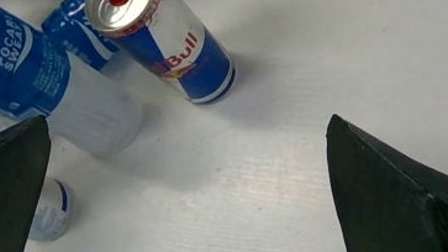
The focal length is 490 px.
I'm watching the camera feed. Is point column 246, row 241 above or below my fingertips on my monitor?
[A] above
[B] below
B
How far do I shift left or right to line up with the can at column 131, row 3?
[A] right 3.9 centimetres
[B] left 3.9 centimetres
B
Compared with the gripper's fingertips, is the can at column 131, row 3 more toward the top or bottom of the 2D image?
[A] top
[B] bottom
A
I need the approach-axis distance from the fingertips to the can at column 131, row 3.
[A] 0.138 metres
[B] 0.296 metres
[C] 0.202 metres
A
